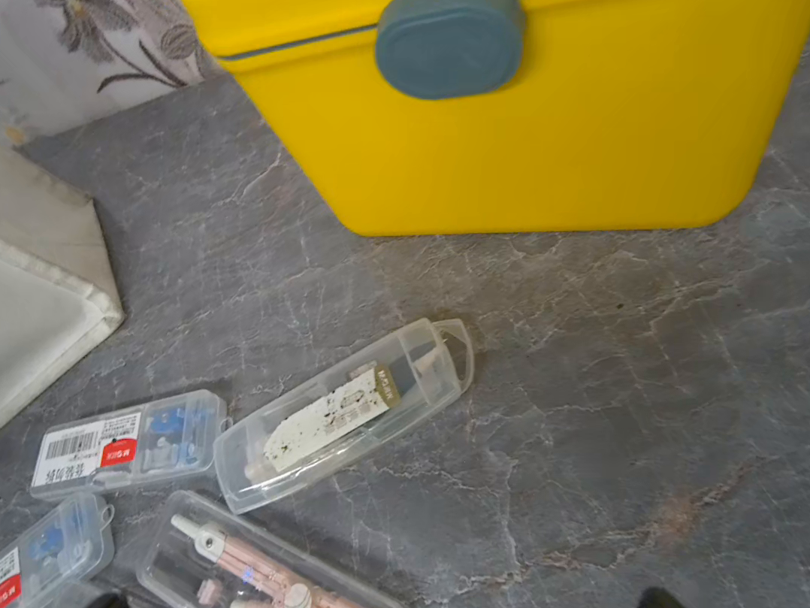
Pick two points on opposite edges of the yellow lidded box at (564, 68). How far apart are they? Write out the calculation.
Physical size ≈ 19.8 cm
Edge pixels: (225, 68), (796, 68)
Size in the image = 796 − 225 = 571 px
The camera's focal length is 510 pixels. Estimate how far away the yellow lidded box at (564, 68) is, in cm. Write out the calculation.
Depth = focal length × physical size ÷ size in the image = 510 × 19.8 ÷ 571 = 17.7 cm
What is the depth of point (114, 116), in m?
0.493
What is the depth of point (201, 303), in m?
0.338
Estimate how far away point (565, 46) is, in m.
0.161
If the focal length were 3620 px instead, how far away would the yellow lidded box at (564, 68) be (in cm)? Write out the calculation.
Depth = focal length × physical size ÷ size in the image = 3620 × 19.8 ÷ 571 = 125.5 cm
